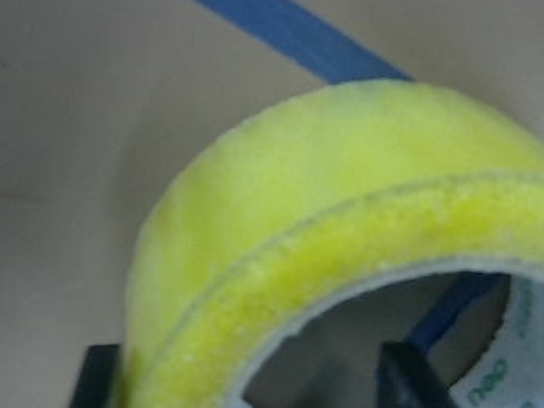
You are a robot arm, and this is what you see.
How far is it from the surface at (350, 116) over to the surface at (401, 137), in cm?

1.5 centimeters.

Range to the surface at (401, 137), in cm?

13.0 centimeters.

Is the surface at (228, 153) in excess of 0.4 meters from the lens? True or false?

False.

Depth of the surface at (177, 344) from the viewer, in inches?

4.6 inches.

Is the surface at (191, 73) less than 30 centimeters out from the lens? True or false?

True.

